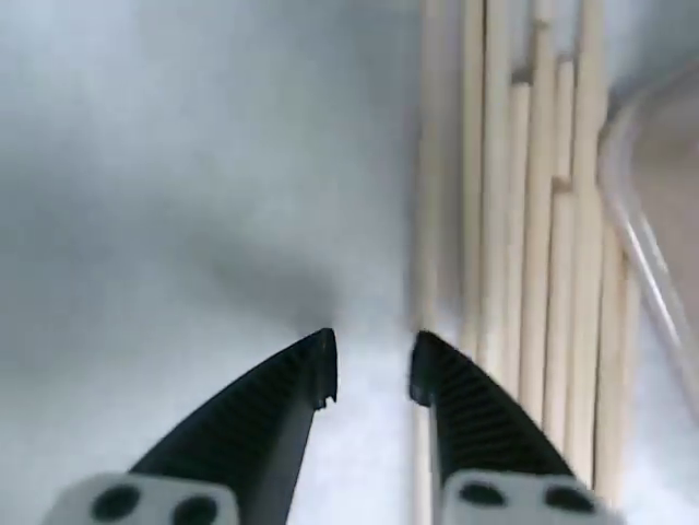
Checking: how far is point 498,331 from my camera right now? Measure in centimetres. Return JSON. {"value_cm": 13.7}
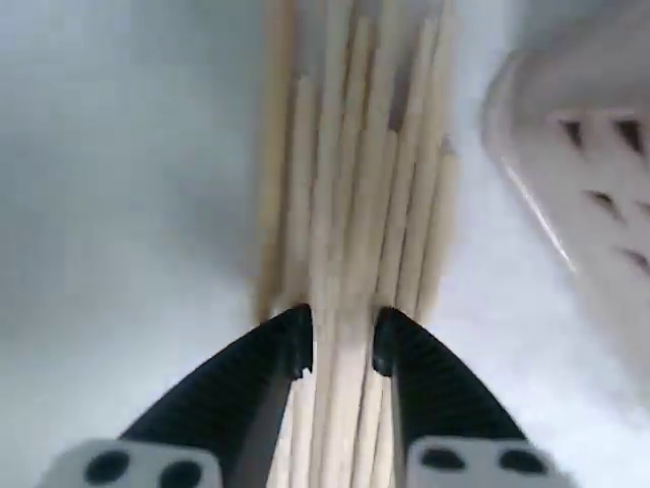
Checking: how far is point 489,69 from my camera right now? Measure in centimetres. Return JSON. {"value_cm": 12.8}
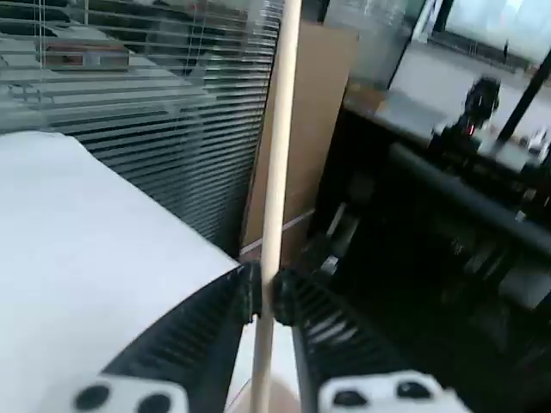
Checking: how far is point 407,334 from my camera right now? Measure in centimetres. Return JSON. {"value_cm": 64.1}
